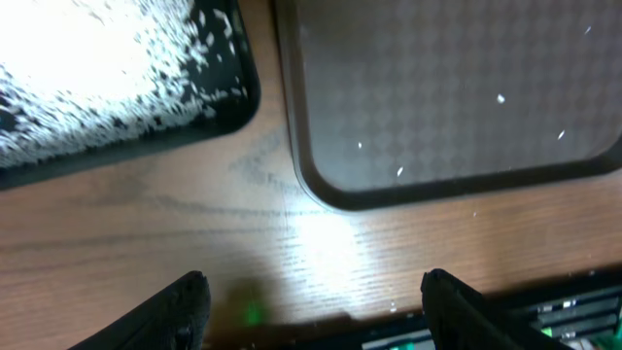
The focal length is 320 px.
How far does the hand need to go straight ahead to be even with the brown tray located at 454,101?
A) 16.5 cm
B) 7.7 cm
A
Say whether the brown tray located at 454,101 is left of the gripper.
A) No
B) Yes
A
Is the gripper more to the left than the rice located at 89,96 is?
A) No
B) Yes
A
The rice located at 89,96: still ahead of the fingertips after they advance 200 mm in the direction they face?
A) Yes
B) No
B
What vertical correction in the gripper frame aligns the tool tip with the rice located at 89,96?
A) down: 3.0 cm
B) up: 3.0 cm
B
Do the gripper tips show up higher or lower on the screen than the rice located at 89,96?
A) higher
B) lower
B
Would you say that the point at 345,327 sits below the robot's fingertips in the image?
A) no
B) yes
B
